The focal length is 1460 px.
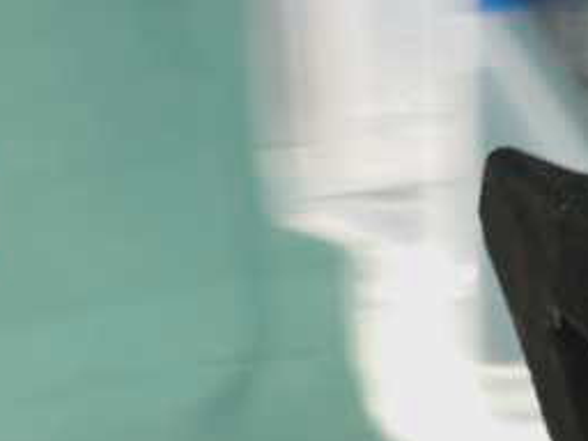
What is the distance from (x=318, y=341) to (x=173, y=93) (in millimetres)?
88

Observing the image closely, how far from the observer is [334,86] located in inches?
7.91

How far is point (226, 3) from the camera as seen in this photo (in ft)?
1.164

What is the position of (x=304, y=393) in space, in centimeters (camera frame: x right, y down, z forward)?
(0.3, 4.9, 42.0)

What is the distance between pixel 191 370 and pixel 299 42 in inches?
8.68

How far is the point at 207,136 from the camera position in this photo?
0.373m

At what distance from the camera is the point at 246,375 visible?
16.27 inches

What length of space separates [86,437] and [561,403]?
29.2cm

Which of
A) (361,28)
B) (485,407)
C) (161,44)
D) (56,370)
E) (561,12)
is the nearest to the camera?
(361,28)

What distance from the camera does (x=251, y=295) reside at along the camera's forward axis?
1.311ft

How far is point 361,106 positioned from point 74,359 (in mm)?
219

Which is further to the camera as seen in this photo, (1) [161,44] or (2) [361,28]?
(1) [161,44]

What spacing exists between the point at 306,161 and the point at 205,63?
0.521 feet

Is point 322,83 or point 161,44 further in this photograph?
point 161,44

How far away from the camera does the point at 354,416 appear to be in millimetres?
427

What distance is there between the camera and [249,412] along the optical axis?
1.379 feet

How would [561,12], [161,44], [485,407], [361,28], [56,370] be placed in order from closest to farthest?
1. [361,28]
2. [485,407]
3. [561,12]
4. [161,44]
5. [56,370]

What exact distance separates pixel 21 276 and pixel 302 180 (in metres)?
0.192

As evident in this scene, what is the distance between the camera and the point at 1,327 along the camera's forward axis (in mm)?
394

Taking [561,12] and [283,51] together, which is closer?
[283,51]

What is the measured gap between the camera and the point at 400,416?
0.231 m

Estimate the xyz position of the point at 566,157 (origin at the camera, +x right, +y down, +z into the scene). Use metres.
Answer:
(0.057, -0.013, 0.310)

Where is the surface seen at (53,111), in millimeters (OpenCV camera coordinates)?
(-60, -27, 363)
